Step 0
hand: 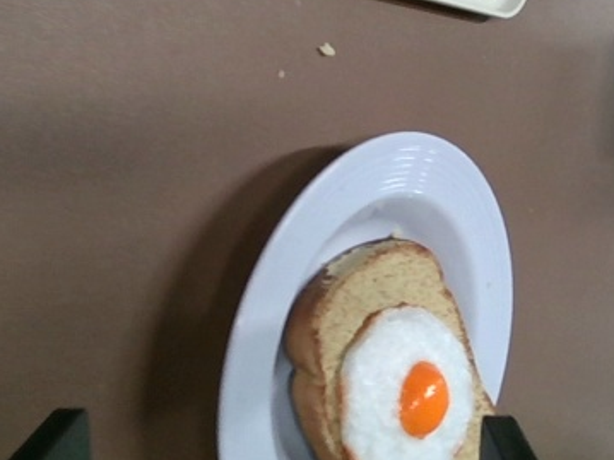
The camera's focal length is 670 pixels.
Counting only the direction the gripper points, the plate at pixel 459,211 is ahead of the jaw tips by 192 mm.
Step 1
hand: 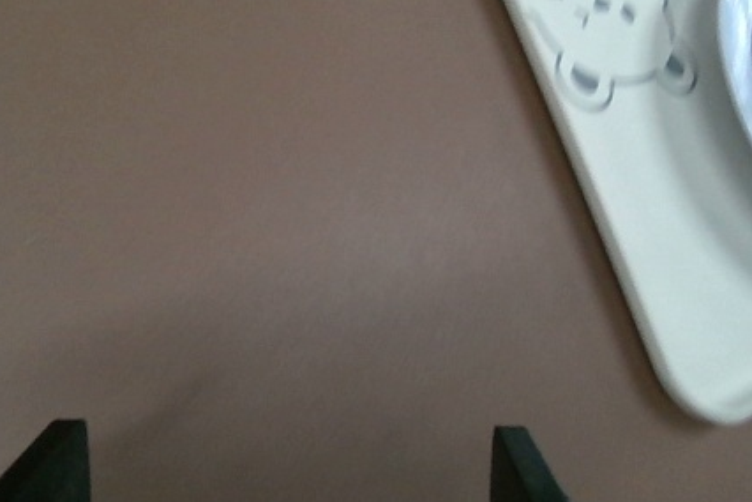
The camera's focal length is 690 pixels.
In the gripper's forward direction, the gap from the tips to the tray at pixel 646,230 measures 168 mm.
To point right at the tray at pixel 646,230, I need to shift 160 mm right and 35 mm up.
